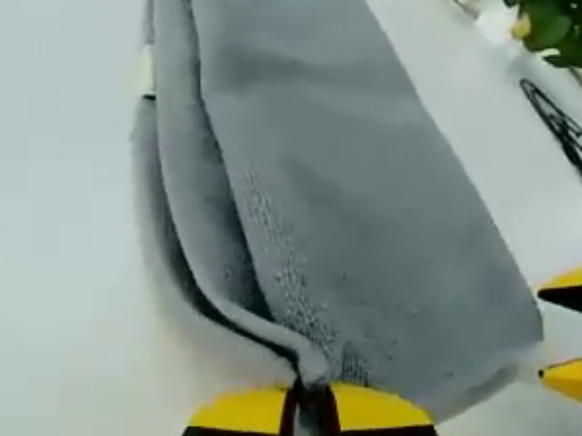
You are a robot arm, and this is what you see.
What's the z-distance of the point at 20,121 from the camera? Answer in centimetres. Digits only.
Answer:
14.0
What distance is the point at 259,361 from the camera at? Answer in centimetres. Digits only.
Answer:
14.1
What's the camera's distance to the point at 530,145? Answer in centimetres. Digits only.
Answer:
43.7
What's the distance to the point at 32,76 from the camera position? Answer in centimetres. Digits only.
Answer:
15.2
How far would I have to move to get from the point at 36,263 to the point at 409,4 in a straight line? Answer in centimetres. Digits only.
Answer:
54.8
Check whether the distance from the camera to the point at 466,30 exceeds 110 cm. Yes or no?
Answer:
no
